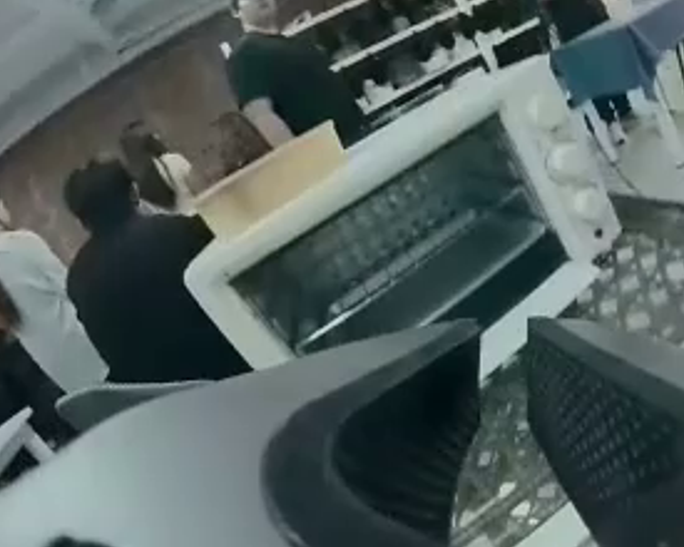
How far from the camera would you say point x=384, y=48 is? 2.79 metres.
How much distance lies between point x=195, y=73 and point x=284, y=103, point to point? 2.39 metres.
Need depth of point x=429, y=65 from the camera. 2.83 metres.
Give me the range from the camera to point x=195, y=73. 3.35 metres.
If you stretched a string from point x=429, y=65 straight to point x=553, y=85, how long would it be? 2.99 metres.
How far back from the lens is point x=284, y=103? 1.57 metres.
